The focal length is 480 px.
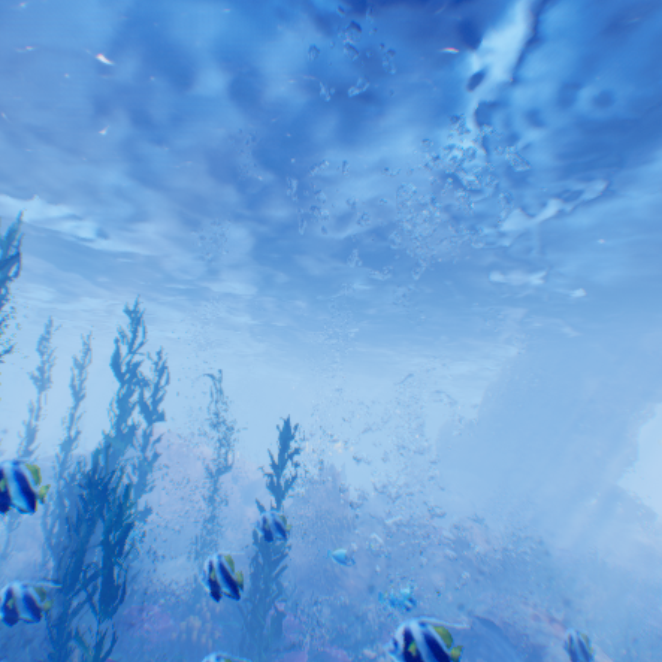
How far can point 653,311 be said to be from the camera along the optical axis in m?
21.9

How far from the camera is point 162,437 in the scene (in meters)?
24.2

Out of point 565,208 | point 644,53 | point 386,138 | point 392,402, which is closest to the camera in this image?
point 644,53

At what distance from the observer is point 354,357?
131ft

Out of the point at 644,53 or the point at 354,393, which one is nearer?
the point at 644,53

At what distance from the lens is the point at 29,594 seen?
561 centimetres

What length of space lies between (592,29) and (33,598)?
38.5 feet

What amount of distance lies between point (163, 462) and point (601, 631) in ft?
63.4

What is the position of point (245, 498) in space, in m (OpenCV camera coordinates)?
(-4.76, 9.23, 25.98)

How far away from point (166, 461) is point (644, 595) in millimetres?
20862

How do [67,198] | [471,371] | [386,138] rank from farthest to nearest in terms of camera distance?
[471,371] → [67,198] → [386,138]

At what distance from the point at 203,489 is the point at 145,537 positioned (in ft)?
13.0

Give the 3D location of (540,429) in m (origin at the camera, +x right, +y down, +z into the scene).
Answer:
(13.04, 6.22, 31.02)

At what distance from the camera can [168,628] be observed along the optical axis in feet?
39.7

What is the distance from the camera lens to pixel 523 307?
2281 cm

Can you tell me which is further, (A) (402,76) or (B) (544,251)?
(B) (544,251)

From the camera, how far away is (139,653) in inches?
410

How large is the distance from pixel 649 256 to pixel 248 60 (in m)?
14.3

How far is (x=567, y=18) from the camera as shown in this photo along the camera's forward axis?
803 cm

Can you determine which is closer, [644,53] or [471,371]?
[644,53]

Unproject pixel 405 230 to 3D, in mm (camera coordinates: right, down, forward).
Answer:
(2407, -3291, 15994)

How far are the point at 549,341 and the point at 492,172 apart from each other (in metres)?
18.9

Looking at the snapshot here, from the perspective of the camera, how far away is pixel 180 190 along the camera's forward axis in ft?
47.4
